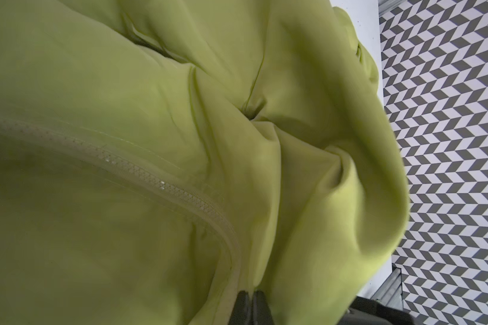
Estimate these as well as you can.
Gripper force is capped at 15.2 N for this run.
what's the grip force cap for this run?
The grip force is capped at 15.2 N.

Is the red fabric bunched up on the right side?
No red fabric, it's yellow-green.

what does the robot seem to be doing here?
Probably handling a piece of fabric.

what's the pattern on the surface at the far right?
It has a grey and white geometric pattern of repeating slanted blocks, like a chevron.

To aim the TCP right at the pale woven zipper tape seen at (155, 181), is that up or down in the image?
up

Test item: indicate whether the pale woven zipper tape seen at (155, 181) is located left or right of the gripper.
left

